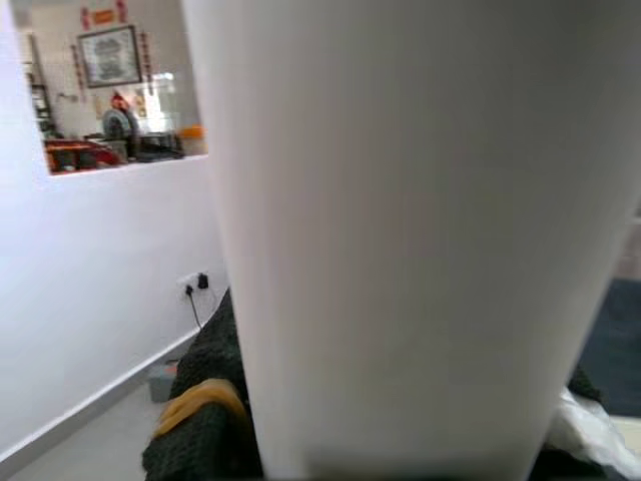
What's the distance between the point at (282, 412) and the point at (435, 276)? I need it in cm. -> Around 2.9 cm.
Is the point at (282, 412) at less than 3 cm from the camera? -> No.
What is the distance between the camera and the point at (451, 92)? I need it in cm. -> Close to 3.7 cm.
Can you tell how far the point at (317, 107) is from the camera? I need it in cm. -> 4.0 cm or so.
